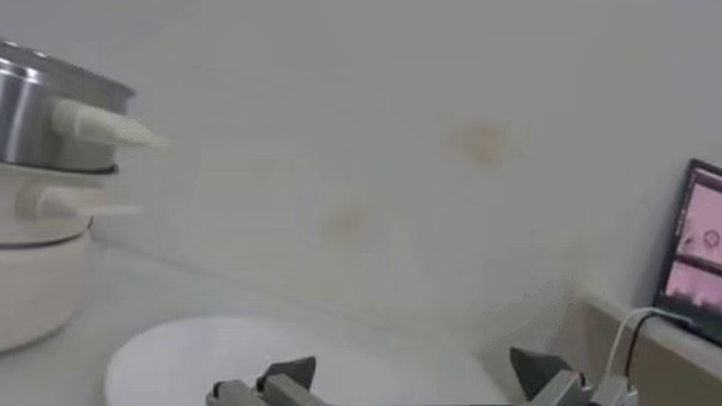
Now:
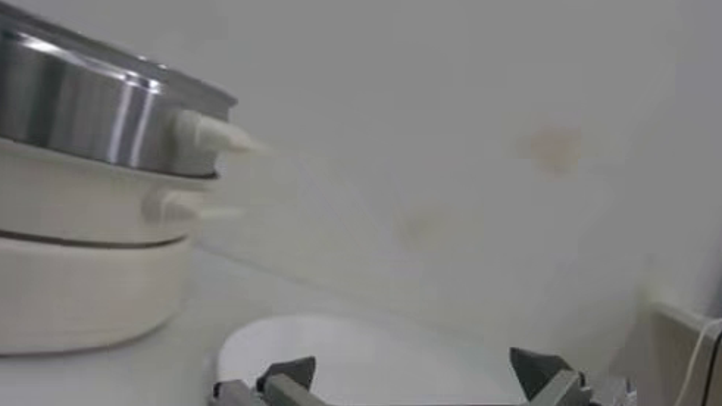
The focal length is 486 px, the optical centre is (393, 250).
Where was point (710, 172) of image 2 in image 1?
[633, 167]
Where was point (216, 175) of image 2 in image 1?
[114, 171]
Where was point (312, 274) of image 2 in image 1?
[242, 272]
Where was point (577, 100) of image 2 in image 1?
[505, 96]
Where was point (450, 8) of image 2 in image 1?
[379, 1]
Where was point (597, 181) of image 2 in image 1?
[526, 176]
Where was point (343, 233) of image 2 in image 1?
[273, 230]
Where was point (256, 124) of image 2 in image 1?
[180, 118]
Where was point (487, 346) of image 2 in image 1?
[422, 341]
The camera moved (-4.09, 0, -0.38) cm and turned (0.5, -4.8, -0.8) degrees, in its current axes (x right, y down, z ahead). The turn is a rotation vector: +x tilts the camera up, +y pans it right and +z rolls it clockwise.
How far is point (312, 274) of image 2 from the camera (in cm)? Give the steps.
Same point in image 1: (242, 272)
Lens distortion: small
Corrected for the turn = (242, 272) rotated by (-0.5, 4.8, 0.8) degrees = (285, 274)
Parallax in x = 285 − 312 = -27 px
Pixels from centre = 285 − 393 = -108 px
Depth = (focal length × move right − pixels from centre × move ahead) ÷ parallax = (486 × (-4.09) − (-108) × (-0.38)) ÷ (-27) = (-1987.74 − 41.04) ÷ (-27) = -2028.78 ÷ (-27) = 75.1 cm
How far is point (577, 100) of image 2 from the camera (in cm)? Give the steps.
Same point in image 1: (505, 96)
Lens distortion: small
Corrected for the turn = (505, 96) rotated by (-0.5, 4.8, 0.8) degrees = (551, 99)
Parallax in x = 551 − 577 = -26 px
Pixels from centre = 551 − 393 = 158 px
Depth = (focal length × move right − pixels from centre × move ahead) ÷ parallax = (486 × (-4.09) − 158 × (-0.38)) ÷ (-26) = (-1987.74 − (-60.04)) ÷ (-26) = -1927.7 ÷ (-26) = 74.1 cm
